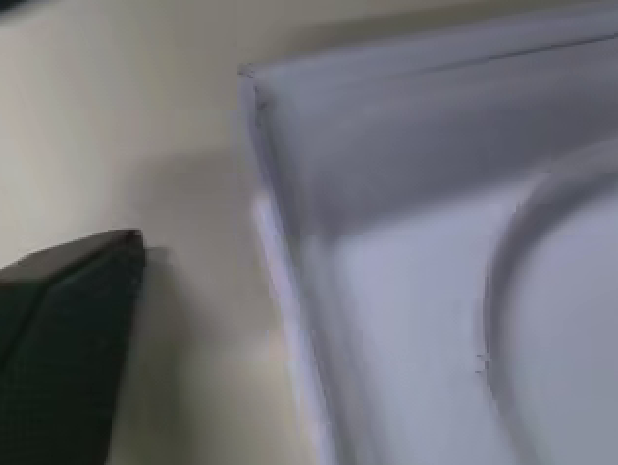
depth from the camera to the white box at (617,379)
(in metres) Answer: 0.095 m.
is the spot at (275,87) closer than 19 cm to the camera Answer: Yes.
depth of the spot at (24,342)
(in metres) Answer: 0.070 m.
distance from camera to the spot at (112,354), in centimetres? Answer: 9.0 cm.
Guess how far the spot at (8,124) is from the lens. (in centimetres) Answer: 11.1 cm.
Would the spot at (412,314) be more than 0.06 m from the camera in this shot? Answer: Yes.
